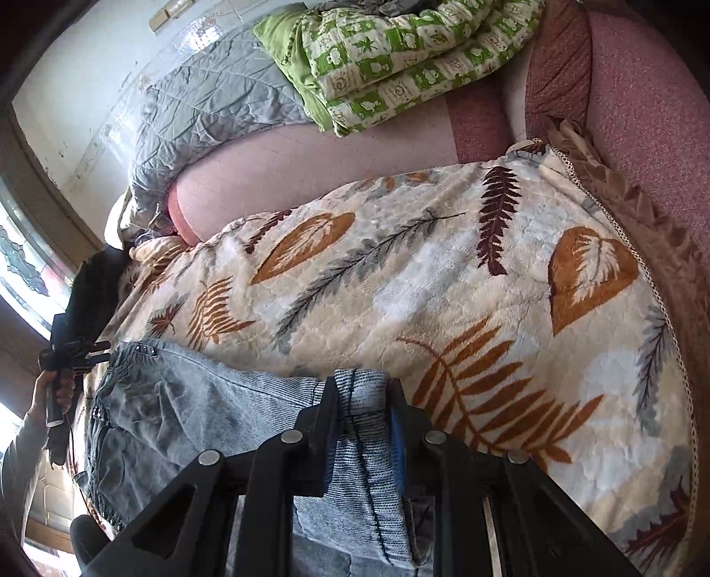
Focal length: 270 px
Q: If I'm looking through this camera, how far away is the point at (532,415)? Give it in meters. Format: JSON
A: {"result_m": 0.17}
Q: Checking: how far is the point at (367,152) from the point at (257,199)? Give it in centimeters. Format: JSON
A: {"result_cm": 25}
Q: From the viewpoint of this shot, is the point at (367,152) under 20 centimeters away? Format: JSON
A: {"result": false}
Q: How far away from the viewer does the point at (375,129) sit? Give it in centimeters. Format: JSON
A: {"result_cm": 37}
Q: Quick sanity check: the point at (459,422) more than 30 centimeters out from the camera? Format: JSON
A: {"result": false}
